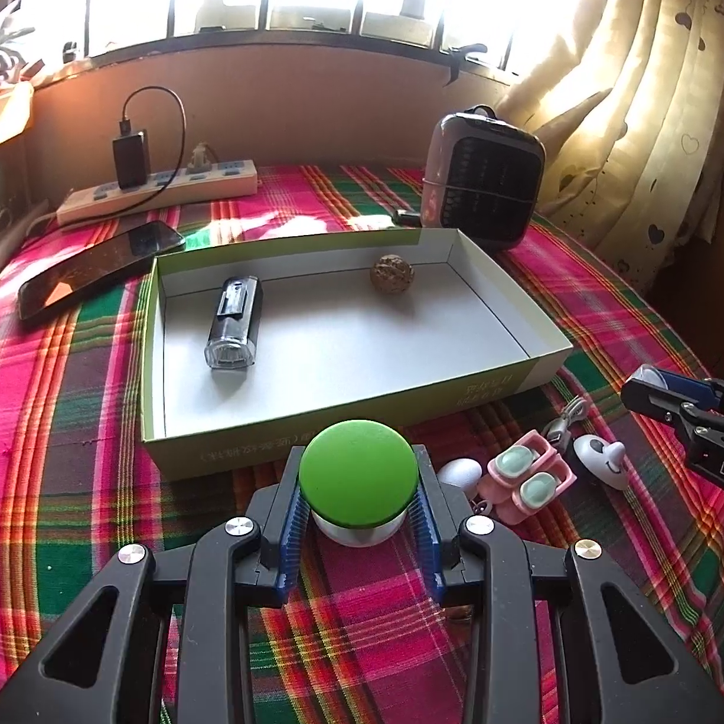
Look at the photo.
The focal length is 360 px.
After the wrist spins the camera half a turn around its viewing axis, where would the black flashlight be relative to the green-capped white jar: left or right?
right
For someone standing opposite the camera and facing it, is the walnut to their left or right of the black flashlight?
left
In a camera coordinate system whose z axis points into the scene, would the green-capped white jar sit at a lower z than the walnut?
yes
